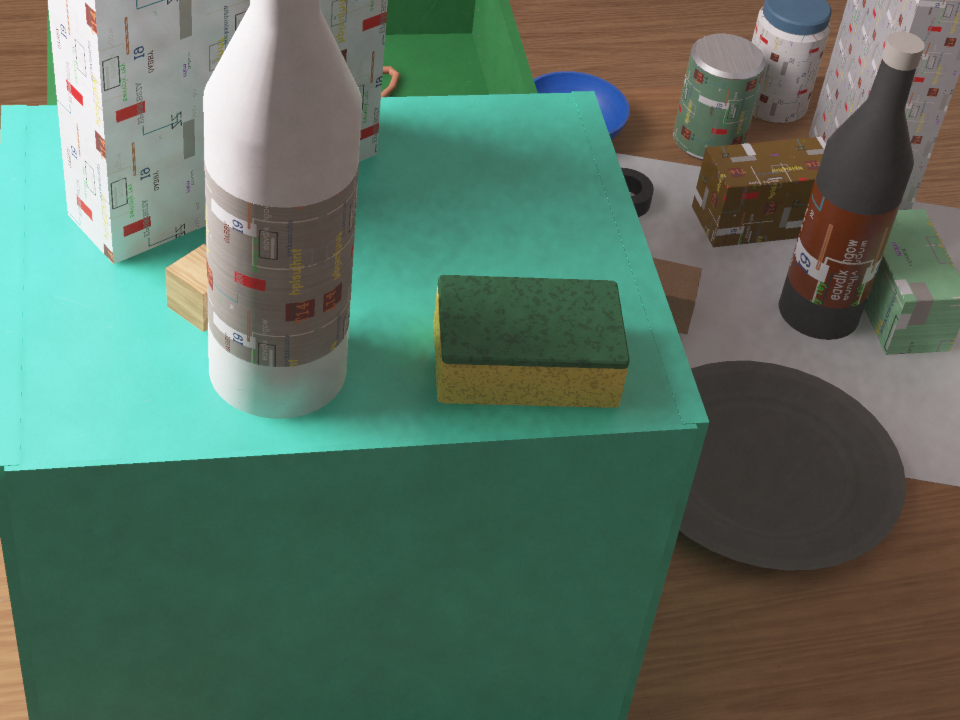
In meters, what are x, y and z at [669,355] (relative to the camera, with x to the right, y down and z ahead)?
(0.110, -0.003, 1.007)

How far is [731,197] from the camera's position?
162.5cm

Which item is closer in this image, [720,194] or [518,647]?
[518,647]

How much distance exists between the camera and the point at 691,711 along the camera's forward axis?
4.246 feet

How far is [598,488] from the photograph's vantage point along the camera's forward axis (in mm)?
993

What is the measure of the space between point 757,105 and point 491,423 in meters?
0.941

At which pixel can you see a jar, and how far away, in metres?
(789, 56), 1.751 metres

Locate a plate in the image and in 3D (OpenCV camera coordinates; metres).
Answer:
[789, 470], at (0.261, 0.093, 1.468)

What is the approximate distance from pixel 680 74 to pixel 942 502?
5.775 ft

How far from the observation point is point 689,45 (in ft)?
10.419

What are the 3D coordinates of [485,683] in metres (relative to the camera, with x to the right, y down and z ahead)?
(0.004, 0.207, 1.117)

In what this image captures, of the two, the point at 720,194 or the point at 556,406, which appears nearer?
the point at 556,406

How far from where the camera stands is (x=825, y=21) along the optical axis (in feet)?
5.699

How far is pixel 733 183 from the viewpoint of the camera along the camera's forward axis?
161.9cm

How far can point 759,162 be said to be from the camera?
1646mm

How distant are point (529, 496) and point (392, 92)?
472mm

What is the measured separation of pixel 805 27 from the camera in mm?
1730

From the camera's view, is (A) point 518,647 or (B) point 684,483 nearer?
(B) point 684,483

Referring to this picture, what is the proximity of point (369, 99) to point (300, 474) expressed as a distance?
0.260 meters
